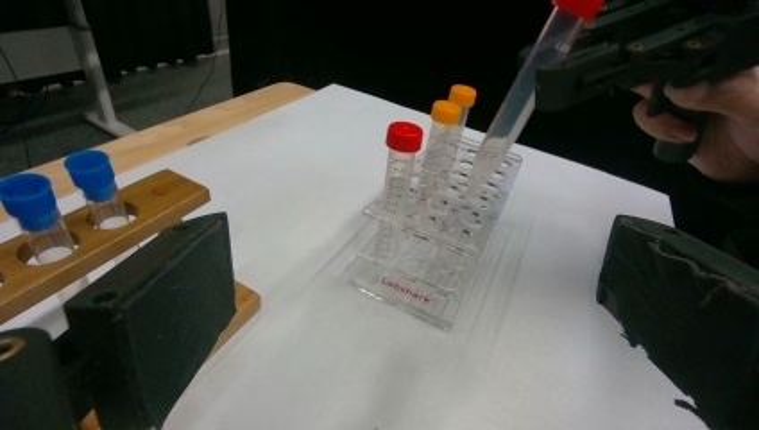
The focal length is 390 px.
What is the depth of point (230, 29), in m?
1.336
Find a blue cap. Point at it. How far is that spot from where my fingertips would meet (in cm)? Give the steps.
Where the fingertips would meet: at (412, 241), depth ≈ 11.4 cm
Blue cap: at (27, 197), depth ≈ 14.4 cm
Ahead = object depth - fingertip depth = 14.4 - 11.4 = 3.0 cm
Right of the fingertips ≈ -14.1 cm
Down from the fingertips ≈ -1.4 cm
Straight-line distance = √(ahead² + right² + down²) = √(3.0² + (-14.1)² + (-1.4)²) = 14.5 cm
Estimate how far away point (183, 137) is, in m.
0.472
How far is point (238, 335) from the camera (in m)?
0.247
